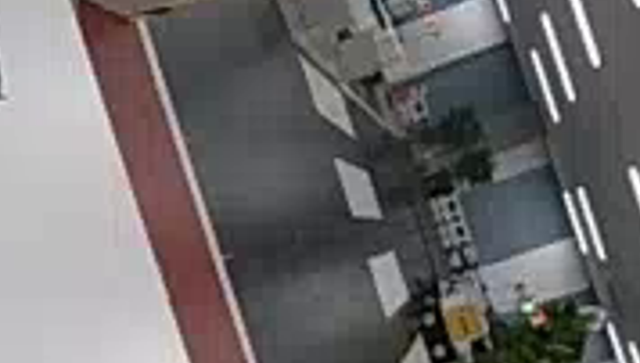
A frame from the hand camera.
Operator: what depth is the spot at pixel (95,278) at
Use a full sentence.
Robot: The estimated depth of the spot at pixel (95,278) from the camera is 0.49 m.
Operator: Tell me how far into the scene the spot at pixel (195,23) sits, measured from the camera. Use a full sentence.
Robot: The camera sees the spot at pixel (195,23) at a depth of 4.17 m.
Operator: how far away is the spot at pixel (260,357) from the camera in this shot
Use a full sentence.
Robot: The distance from the camera to the spot at pixel (260,357) is 3.30 m.
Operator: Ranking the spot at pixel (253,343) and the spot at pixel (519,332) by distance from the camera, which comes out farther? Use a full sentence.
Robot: Depth comparison of the spot at pixel (253,343) and the spot at pixel (519,332): the farther is the spot at pixel (519,332).
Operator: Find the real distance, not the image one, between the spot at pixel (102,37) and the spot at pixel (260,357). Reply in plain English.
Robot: Straight-line distance, the spot at pixel (102,37) to the spot at pixel (260,357): 1.45 m.
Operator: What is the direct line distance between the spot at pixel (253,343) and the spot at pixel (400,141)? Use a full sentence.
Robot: In the real scene, the spot at pixel (253,343) and the spot at pixel (400,141) are separated by 9.24 m, point to point.
